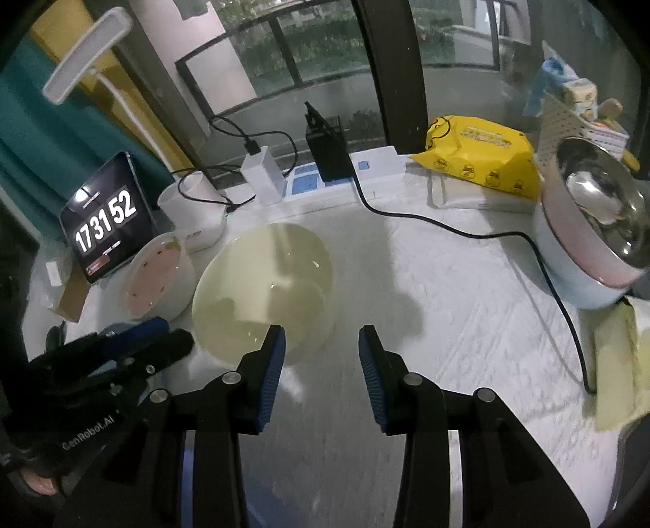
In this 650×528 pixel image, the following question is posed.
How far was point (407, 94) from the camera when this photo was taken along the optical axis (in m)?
0.294

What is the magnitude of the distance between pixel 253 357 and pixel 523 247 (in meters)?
0.248

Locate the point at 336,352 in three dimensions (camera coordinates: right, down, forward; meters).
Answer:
(0.013, 0.071, 0.195)

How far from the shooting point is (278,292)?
0.240 metres

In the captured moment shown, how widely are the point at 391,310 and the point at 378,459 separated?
0.121 metres

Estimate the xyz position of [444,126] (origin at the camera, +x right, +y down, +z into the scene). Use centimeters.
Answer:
(13.3, -15.0, 21.7)

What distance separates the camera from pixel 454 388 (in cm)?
14.9

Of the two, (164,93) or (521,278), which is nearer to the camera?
(521,278)

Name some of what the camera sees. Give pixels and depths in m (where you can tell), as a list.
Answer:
- black cable (540, 259)
- pale-yellow round bowl (264, 300): 0.238 m

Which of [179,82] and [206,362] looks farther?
[179,82]

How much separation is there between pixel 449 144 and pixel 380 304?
0.173 meters

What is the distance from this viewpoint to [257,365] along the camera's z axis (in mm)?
86

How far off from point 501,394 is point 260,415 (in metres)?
0.173

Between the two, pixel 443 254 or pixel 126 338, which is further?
pixel 443 254

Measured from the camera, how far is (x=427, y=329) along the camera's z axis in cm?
18.2

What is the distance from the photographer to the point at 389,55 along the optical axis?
24.5 cm

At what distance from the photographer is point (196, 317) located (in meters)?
0.176

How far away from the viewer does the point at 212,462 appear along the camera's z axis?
4.2 centimetres
